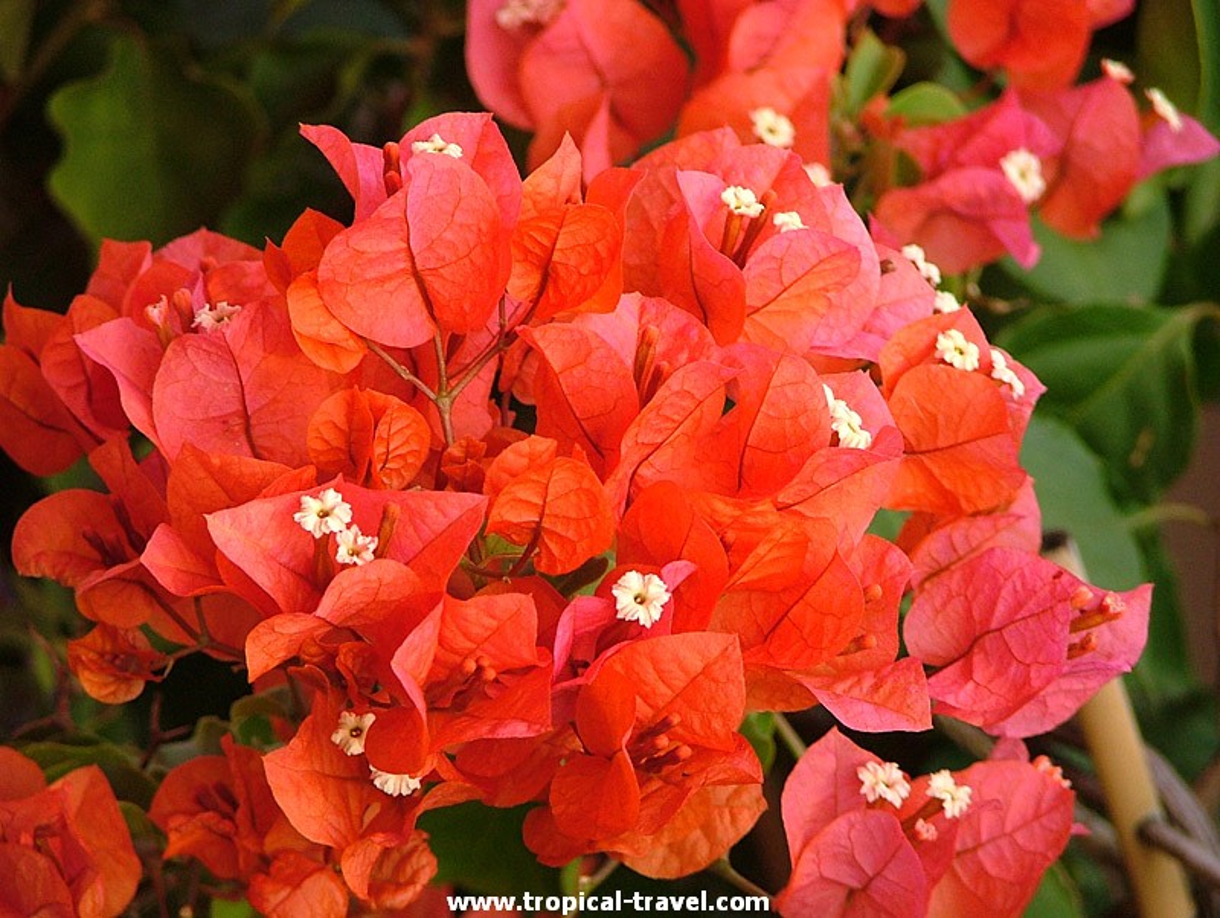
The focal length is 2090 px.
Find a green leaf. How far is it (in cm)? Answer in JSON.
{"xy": [148, 145], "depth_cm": 46.7}
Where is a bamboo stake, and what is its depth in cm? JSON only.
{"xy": [1129, 787], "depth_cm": 37.6}
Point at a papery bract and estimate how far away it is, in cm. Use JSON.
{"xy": [1022, 639], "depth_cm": 30.4}
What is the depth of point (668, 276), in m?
0.307
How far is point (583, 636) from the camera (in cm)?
28.6
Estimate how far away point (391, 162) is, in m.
0.286
